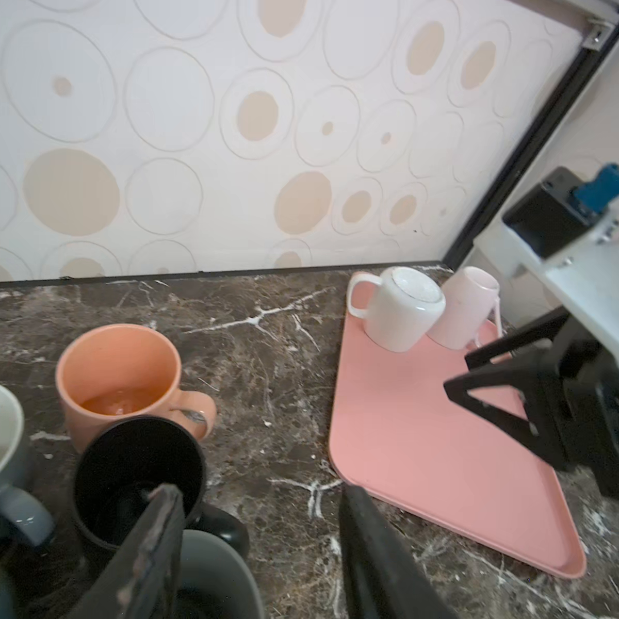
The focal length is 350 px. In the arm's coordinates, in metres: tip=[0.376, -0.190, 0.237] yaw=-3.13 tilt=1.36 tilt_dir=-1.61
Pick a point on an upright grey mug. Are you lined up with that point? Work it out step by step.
Upright grey mug: pixel (209, 579)
Where the gripper would land if lowered vertically: below the picture
Gap right in the picture ≈ 0.007 m
Gap up in the picture ≈ 0.030 m
Picture right, in the arm's axes = (cos(yaw), sin(yaw)) = (cos(-3.13), sin(-3.13)) = (-1.000, -0.012)
Picture up, in the arm's axes = (-sin(yaw), cos(yaw)) = (0.012, -1.000)
Move = gap right × picture right + gap up × picture up = 0.007 × (-1.000, -0.012) + 0.030 × (0.012, -1.000) = (-0.007, -0.030) m
New position = tip + move = (0.376, -0.190) + (-0.007, -0.030) = (0.369, -0.220) m
Length of the move = √((-0.007)² + (-0.030)²) = 0.031 m
Lined up (within 0.02 m)? 0.031 ≥ 0.02, so no
